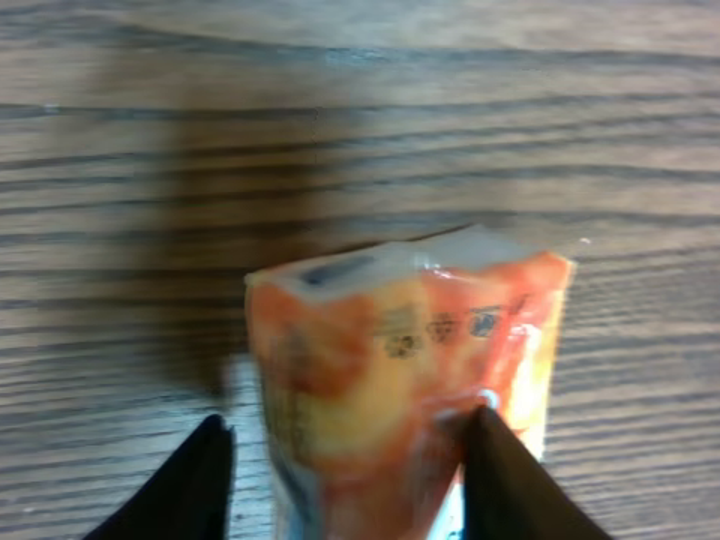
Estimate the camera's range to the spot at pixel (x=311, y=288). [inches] Roughly 3.3 in from the viewpoint.
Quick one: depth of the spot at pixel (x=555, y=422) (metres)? It's about 0.121 m away.
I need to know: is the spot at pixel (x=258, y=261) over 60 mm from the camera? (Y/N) Y
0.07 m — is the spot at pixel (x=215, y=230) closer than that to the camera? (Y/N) N
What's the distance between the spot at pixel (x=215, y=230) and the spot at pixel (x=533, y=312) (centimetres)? Around 6.2 cm.
